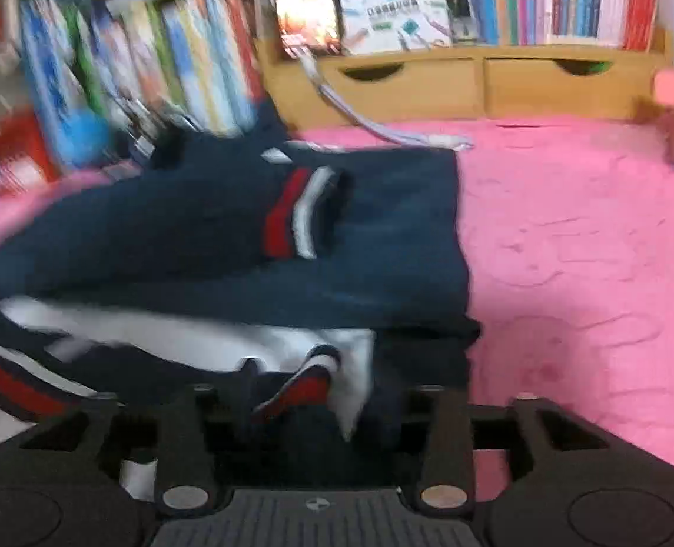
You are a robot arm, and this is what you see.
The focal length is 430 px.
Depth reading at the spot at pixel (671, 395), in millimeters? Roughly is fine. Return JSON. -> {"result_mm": 147}
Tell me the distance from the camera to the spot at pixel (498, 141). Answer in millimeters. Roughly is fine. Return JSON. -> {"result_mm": 388}
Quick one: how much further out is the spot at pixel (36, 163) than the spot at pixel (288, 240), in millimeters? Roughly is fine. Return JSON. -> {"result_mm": 271}
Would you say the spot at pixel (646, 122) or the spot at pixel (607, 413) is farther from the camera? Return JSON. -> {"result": "spot at pixel (646, 122)"}
